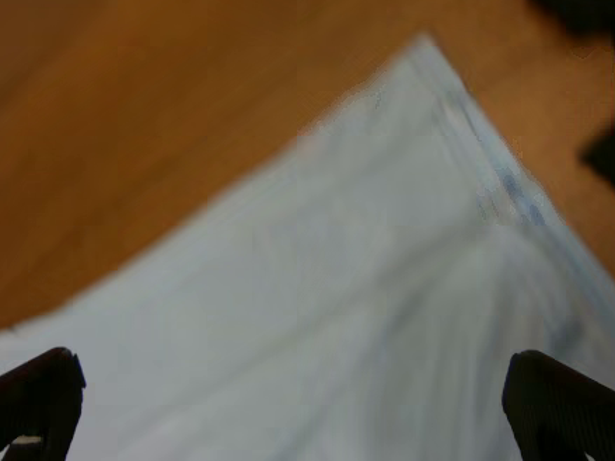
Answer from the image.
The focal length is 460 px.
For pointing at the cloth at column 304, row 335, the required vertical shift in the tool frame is down.
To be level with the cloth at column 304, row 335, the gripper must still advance 0.149 meters.
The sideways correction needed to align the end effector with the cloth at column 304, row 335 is 0.006 meters to the right.
